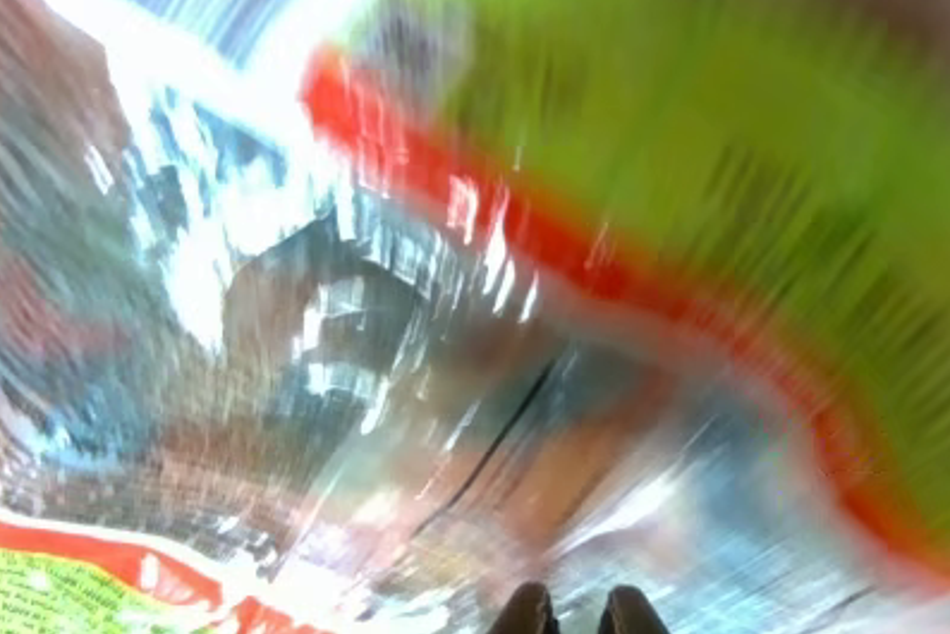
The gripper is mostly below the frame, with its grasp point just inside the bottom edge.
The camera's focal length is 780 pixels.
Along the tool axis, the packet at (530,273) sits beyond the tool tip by one inch.
